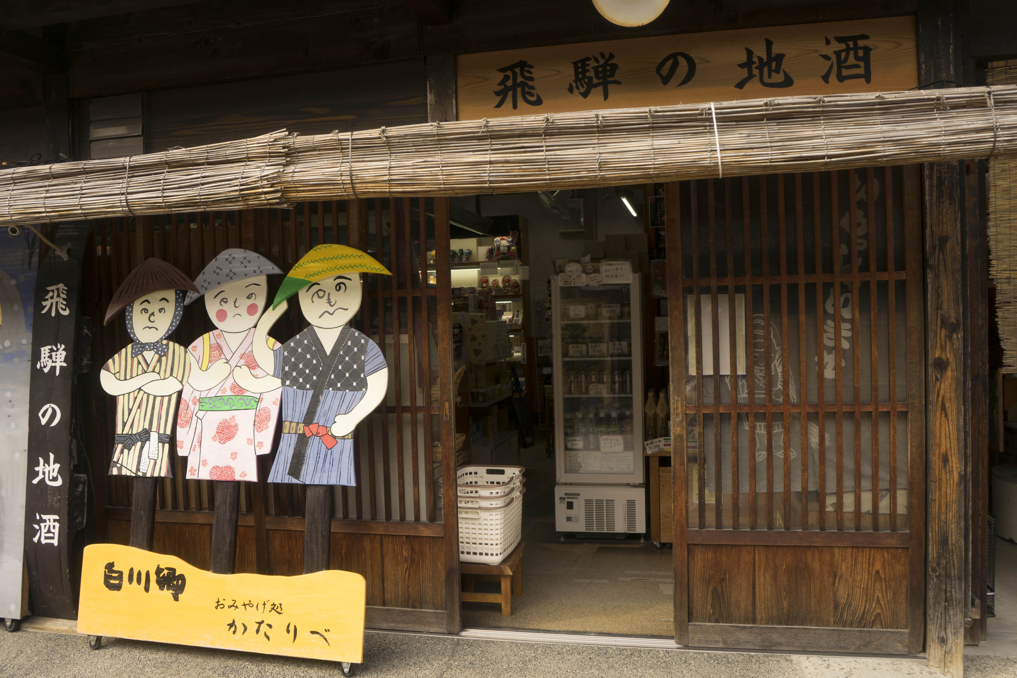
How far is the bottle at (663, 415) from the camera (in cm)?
442.9
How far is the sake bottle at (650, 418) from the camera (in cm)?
444.3
